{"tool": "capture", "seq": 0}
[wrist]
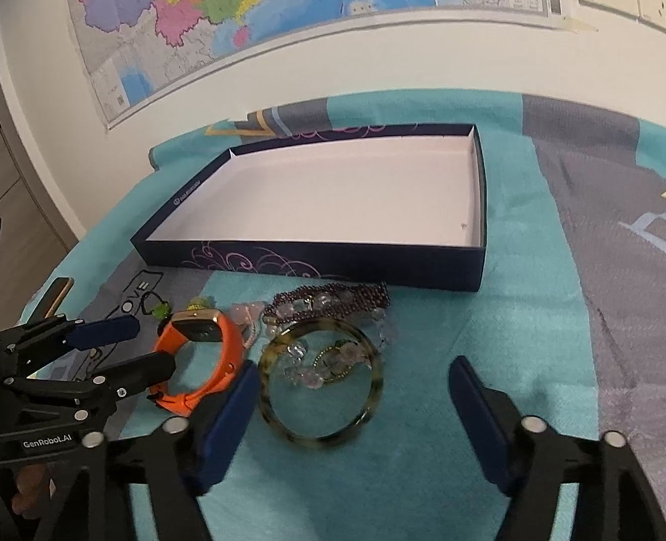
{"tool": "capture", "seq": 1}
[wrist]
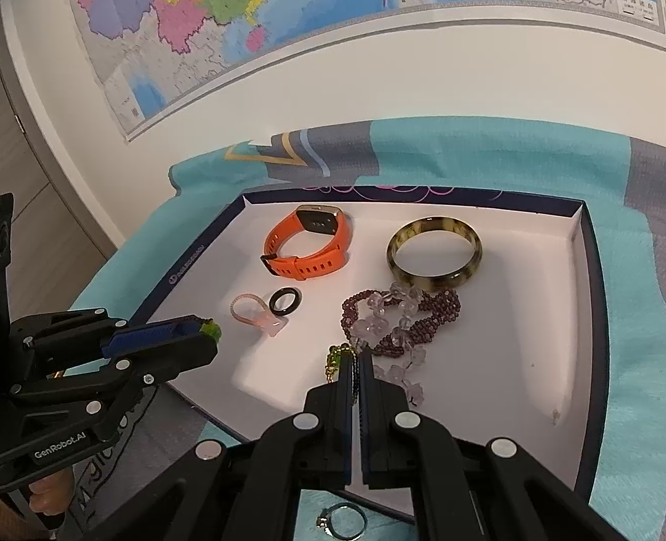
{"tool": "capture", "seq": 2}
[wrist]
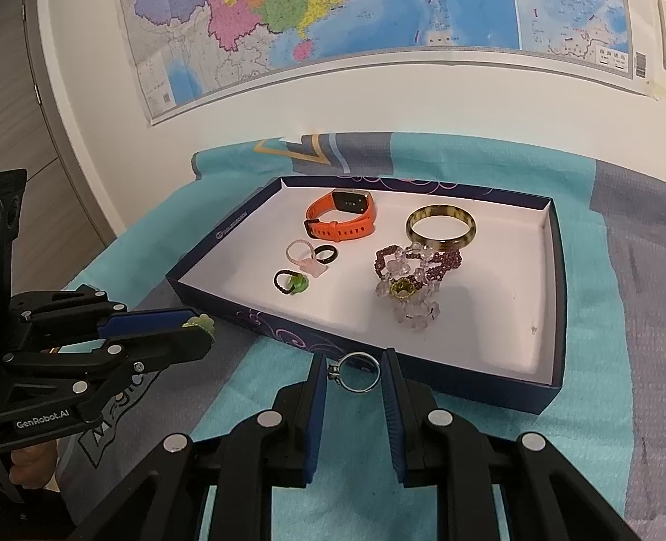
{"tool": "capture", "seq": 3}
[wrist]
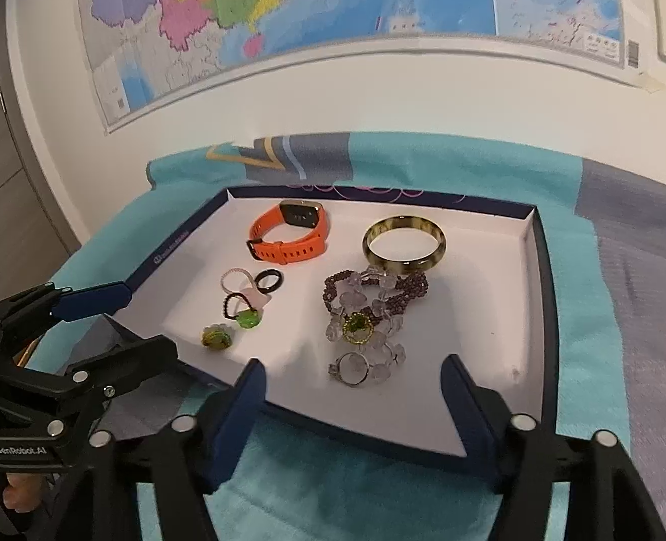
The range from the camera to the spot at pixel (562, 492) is 8 centimeters.
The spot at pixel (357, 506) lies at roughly 11 centimeters from the camera.
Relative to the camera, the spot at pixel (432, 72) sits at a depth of 25 centimeters.
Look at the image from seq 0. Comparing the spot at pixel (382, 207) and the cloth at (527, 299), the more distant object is the spot at pixel (382, 207).
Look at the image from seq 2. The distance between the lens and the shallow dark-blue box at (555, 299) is 16 centimeters.
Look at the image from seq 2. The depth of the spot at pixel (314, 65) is 36 centimeters.
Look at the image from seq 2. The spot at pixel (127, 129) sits 70 centimeters from the camera.
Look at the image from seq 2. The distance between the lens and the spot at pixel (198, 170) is 58 centimeters.
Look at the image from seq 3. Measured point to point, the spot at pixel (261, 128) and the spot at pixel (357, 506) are 42 centimeters apart.
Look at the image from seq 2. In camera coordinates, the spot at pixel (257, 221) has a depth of 33 centimeters.
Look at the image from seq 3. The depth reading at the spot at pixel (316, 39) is 27 centimeters.
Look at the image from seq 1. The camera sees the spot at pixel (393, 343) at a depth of 15 centimeters.
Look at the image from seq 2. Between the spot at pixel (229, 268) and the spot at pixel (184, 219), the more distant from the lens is the spot at pixel (184, 219).
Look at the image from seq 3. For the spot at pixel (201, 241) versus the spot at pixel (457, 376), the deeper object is the spot at pixel (201, 241).
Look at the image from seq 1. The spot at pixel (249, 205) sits 30 centimeters from the camera.
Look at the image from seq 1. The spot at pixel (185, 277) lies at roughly 25 centimeters from the camera.
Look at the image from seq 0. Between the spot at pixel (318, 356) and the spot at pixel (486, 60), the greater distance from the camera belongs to the spot at pixel (486, 60).
